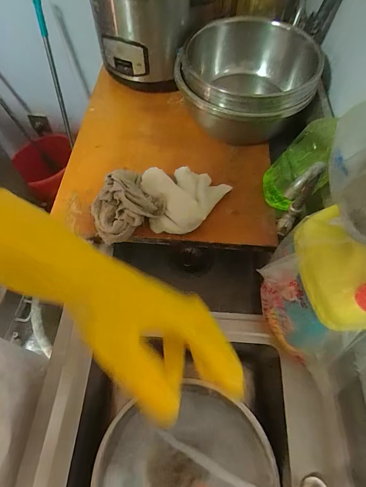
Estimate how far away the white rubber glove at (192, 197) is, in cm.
59.0
